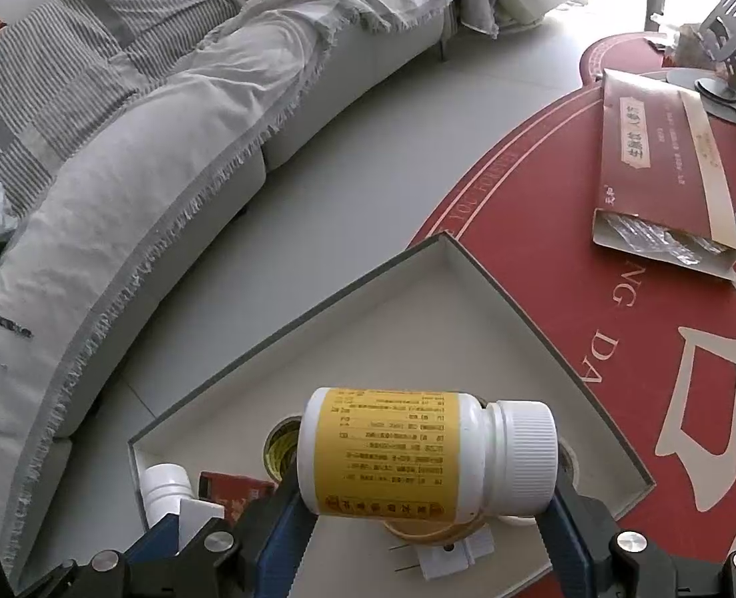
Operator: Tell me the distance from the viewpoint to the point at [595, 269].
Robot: 0.27 meters
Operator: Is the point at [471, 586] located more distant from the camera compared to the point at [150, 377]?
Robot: Nope
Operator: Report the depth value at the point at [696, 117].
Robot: 0.31 meters
